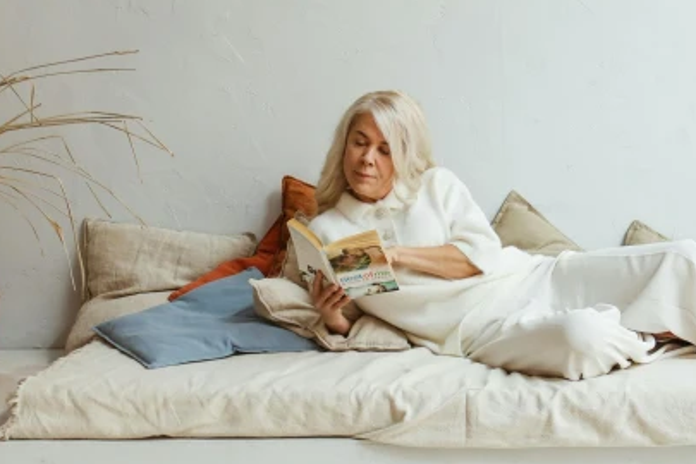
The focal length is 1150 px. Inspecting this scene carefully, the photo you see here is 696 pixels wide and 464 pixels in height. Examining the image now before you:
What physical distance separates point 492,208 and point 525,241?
216 millimetres

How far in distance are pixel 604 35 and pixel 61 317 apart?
2.02m

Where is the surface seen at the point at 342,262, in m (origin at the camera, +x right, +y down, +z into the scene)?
(-0.01, 0.08, 2.88)

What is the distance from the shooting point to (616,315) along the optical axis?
292 centimetres

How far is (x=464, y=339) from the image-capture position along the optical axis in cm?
312

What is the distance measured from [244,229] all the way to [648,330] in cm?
142

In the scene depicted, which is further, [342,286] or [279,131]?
[279,131]

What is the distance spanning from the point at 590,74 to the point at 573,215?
0.47 meters

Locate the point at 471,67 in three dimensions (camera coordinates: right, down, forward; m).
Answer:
(0.40, -0.54, 3.70)

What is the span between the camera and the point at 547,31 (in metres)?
3.69

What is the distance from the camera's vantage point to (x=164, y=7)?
3.72 meters

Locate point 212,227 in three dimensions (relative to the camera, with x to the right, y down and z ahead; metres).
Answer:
(-0.45, -0.01, 3.81)

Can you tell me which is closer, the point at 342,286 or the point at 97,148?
the point at 342,286

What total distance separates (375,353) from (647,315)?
73 centimetres

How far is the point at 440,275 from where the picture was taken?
10.4 feet

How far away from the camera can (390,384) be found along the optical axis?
2.75 metres

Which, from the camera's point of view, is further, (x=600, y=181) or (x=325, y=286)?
(x=600, y=181)

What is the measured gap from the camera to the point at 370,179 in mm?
3246

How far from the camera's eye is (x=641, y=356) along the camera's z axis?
2.85 m

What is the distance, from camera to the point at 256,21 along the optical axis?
12.2 feet

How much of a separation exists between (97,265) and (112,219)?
0.19 meters
